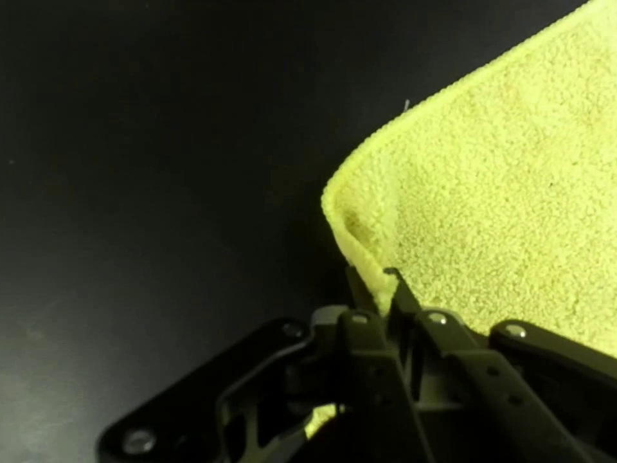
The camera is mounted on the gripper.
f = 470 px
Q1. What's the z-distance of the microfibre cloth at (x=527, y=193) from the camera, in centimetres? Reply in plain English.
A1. Seen from the camera, the microfibre cloth at (x=527, y=193) lies at a depth of 18.3 centimetres.

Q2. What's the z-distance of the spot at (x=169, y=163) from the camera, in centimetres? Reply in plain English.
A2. Seen from the camera, the spot at (x=169, y=163) lies at a depth of 17.2 centimetres.

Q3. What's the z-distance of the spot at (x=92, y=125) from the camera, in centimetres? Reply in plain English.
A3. Seen from the camera, the spot at (x=92, y=125) lies at a depth of 16.9 centimetres.

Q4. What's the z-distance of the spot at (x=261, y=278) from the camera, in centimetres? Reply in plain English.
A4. Seen from the camera, the spot at (x=261, y=278) lies at a depth of 17.6 centimetres.

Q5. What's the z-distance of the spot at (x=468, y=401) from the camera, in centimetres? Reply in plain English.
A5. Seen from the camera, the spot at (x=468, y=401) lies at a depth of 9.5 centimetres.

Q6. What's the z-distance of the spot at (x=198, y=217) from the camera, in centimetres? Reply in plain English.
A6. Seen from the camera, the spot at (x=198, y=217) lies at a depth of 17.4 centimetres.

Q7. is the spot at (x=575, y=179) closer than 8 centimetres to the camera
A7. no

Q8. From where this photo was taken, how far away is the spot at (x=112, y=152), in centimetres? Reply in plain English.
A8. The spot at (x=112, y=152) is at a depth of 17.0 centimetres.

